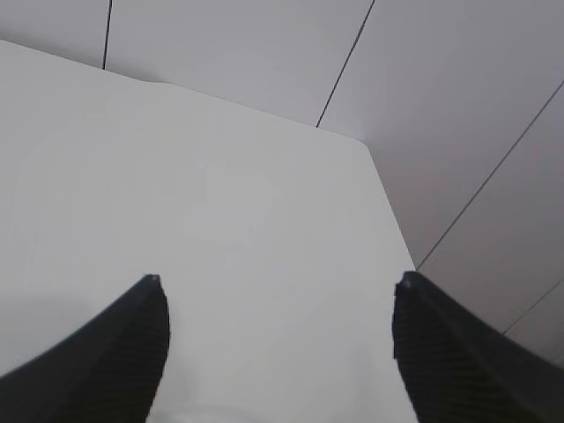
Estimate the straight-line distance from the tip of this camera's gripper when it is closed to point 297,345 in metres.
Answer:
0.344

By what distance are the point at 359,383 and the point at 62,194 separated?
0.382 metres

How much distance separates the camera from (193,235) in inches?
20.19

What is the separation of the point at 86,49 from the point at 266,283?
1.712ft

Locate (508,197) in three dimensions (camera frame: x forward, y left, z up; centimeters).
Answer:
(94.2, -48.4, -0.7)

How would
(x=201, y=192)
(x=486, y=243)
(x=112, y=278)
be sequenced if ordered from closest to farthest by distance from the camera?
1. (x=112, y=278)
2. (x=201, y=192)
3. (x=486, y=243)

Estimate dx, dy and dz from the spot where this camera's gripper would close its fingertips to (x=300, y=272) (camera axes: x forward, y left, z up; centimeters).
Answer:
(40.1, -2.1, -6.9)

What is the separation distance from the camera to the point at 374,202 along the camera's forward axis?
0.699 m

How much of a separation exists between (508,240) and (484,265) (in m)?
0.093

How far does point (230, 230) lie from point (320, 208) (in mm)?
157

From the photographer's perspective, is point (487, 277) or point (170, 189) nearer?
point (170, 189)

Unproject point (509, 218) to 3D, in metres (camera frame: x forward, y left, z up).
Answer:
(0.976, -0.506, -0.053)

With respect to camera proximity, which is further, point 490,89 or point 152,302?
point 490,89

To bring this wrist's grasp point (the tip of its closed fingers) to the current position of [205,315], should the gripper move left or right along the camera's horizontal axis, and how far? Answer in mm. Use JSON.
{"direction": "left", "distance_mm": 77}

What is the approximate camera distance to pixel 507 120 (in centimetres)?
82.9

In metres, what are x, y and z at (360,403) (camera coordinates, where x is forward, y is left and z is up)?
(0.411, -0.073, -0.197)

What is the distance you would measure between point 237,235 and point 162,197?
106mm

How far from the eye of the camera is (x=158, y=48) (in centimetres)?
73.3

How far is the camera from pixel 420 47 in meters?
0.740

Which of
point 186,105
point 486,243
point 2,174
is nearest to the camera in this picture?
point 2,174

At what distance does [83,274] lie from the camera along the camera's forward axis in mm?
427

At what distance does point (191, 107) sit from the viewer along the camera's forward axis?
0.739 meters

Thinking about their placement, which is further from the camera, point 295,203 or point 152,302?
point 295,203

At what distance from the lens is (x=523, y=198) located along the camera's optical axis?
94.3 cm

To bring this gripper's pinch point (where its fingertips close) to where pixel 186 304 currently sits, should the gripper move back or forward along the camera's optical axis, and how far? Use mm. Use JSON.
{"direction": "forward", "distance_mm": 316}

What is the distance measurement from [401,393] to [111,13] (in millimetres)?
680

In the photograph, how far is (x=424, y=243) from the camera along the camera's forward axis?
102.7 centimetres
